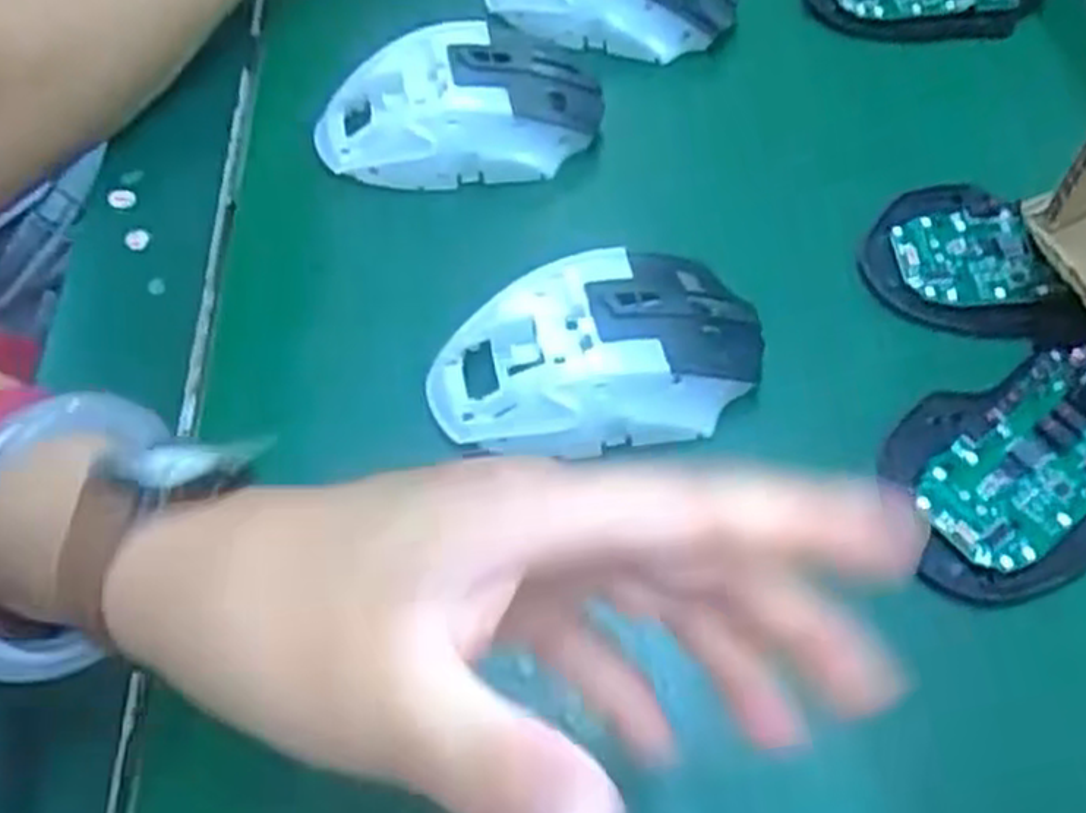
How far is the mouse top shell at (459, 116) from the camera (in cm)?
44.5
